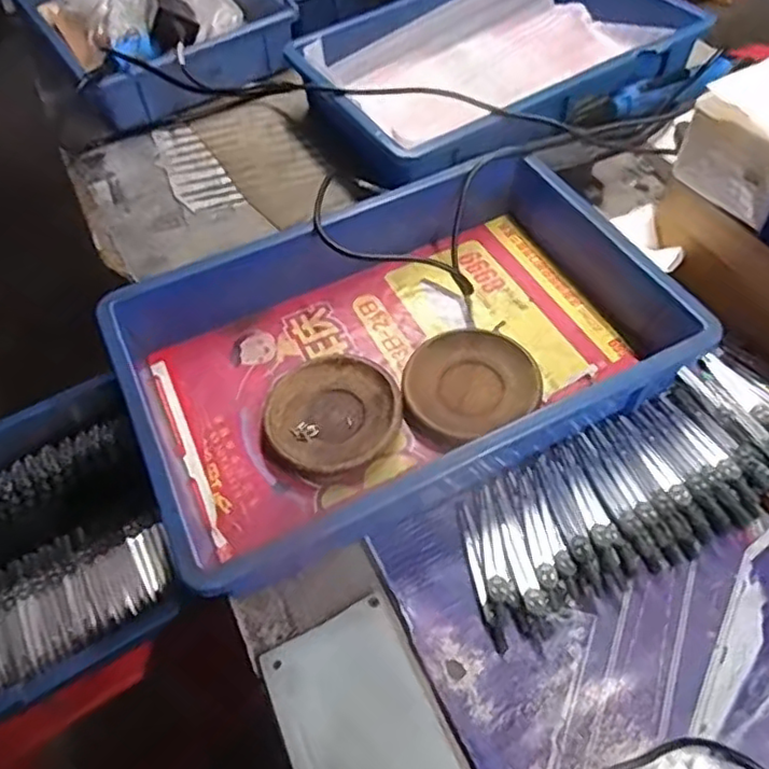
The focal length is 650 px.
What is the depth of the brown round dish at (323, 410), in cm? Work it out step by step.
Opposite edges: (262, 418), (403, 418)
Real span ≈ 11.9 cm
Span in pixels = 403 − 262 = 141 px
Depth = focal length × real span / span in pixels = 650 × 11.9 / 141 = 54.9 cm
